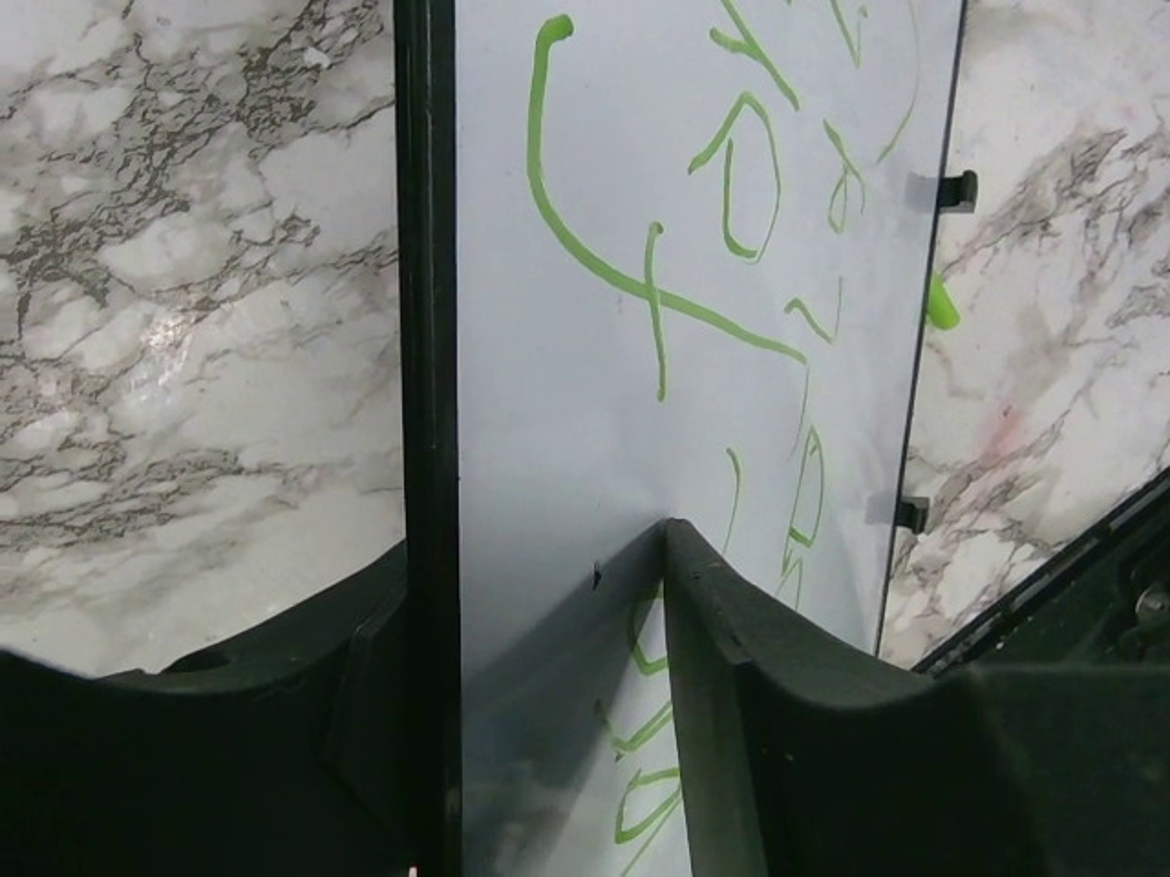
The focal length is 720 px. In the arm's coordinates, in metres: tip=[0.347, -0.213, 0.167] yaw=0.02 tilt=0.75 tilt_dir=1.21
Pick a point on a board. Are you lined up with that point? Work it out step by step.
Board: pixel (697, 181)
Going straight down, the gripper lands at: (559, 537)
Error right in the image: about 0.025 m
Error up in the image: about 0.071 m
Image right, in the arm's axes = (cos(yaw), sin(yaw)) = (cos(0.02), sin(0.02)) = (1.000, 0.020)
Image up, in the arm's axes = (-sin(yaw), cos(yaw)) = (-0.020, 1.000)
Move = error right * image right + error up * image up = 0.025 * (1.000, 0.020) + 0.071 * (-0.020, 1.000) = (0.024, 0.071) m
Target = tip + move = (0.347, -0.213) + (0.024, 0.071) = (0.371, -0.142) m
Distance to move = sqrt(0.024^2 + 0.071^2) = 0.075 m
Lined up (within 0.02 m)? 0.075 >= 0.02, so no
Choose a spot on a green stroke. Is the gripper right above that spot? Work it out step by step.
Green stroke: pixel (744, 99)
Going straight down, the gripper lands at: (559, 537)
Error right in the image: about 0.041 m
Error up in the image: about 0.089 m
Image right, in the arm's axes = (cos(yaw), sin(yaw)) = (cos(0.02), sin(0.02)) = (1.000, 0.020)
Image up, in the arm's axes = (-sin(yaw), cos(yaw)) = (-0.020, 1.000)
Move = error right * image right + error up * image up = 0.041 * (1.000, 0.020) + 0.089 * (-0.020, 1.000) = (0.039, 0.090) m
Target = tip + move = (0.347, -0.213) + (0.039, 0.090) = (0.386, -0.123) m
Distance to move = sqrt(0.039^2 + 0.090^2) = 0.098 m
Lined up (within 0.02 m)? 0.098 >= 0.02, so no
